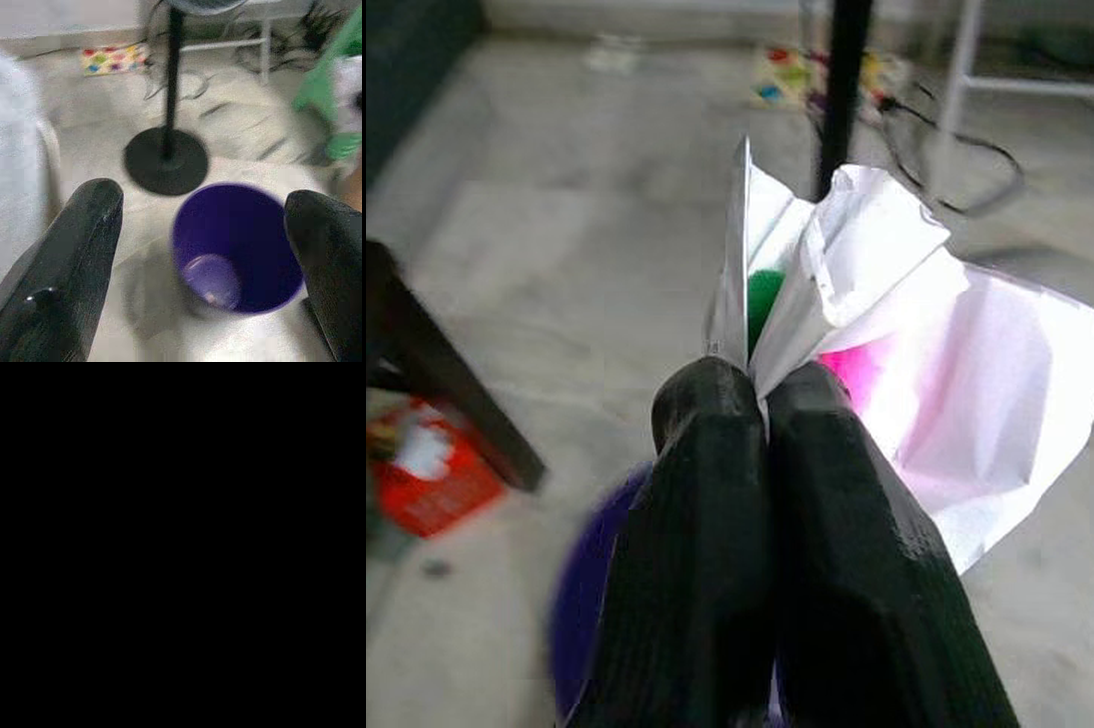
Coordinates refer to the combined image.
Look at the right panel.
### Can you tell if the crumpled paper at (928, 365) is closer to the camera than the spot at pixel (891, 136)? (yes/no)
yes

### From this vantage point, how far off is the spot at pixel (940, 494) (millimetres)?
110 millimetres

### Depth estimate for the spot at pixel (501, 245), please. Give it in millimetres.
951 millimetres

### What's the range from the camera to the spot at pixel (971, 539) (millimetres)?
109 millimetres

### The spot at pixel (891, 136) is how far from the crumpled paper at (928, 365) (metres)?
1.024 metres

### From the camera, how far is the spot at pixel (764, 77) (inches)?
44.9 inches

